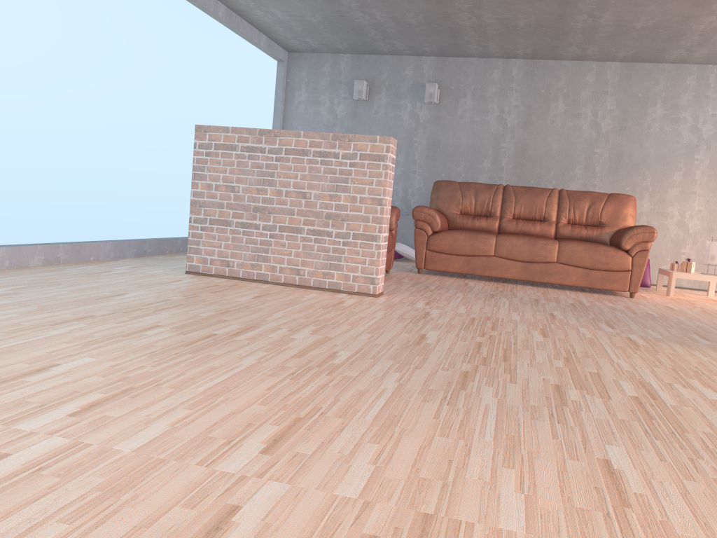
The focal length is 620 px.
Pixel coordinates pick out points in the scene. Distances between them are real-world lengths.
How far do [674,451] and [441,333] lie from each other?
1.46m

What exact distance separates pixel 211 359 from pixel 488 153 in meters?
5.86

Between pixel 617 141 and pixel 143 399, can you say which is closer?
pixel 143 399

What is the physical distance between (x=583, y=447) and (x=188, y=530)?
107 centimetres

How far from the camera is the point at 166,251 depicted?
5689mm

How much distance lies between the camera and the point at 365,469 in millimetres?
1393

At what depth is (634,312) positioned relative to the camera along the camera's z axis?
15.1 feet

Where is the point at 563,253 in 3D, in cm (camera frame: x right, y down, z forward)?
(186, -14, 563)

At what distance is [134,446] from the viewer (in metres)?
1.41

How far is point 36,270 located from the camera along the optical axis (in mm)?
3947

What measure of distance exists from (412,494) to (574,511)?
334mm

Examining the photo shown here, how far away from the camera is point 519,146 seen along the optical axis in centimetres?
733

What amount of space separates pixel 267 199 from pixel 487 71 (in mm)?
4205

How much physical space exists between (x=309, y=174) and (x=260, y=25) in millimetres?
3430

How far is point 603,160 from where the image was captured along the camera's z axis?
7115 millimetres

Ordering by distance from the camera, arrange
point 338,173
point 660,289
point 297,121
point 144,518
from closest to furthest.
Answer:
point 144,518, point 338,173, point 660,289, point 297,121

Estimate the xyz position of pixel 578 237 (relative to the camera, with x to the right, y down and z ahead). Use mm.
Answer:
(2172, -308, 6143)

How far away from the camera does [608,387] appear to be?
2.31 metres

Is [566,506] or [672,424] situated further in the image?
[672,424]

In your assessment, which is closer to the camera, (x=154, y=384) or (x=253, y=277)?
(x=154, y=384)

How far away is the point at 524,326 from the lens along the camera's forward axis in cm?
352

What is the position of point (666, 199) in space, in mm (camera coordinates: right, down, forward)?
(3461, -776, 6983)

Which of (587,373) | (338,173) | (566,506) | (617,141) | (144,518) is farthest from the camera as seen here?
(617,141)
